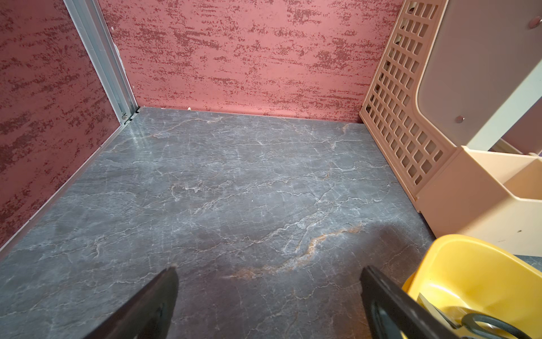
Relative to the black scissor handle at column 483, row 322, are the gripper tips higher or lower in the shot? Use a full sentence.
In the shot, the gripper tips appear higher than the black scissor handle at column 483, row 322.
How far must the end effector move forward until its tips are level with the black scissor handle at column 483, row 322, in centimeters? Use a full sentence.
Along the tool axis, the black scissor handle at column 483, row 322 sits beyond the tool tip by 2.7 centimeters.
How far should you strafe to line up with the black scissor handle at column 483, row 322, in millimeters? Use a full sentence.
Compared with the fingertips, the black scissor handle at column 483, row 322 sits off to the side by 186 millimeters right.
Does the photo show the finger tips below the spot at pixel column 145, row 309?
No.
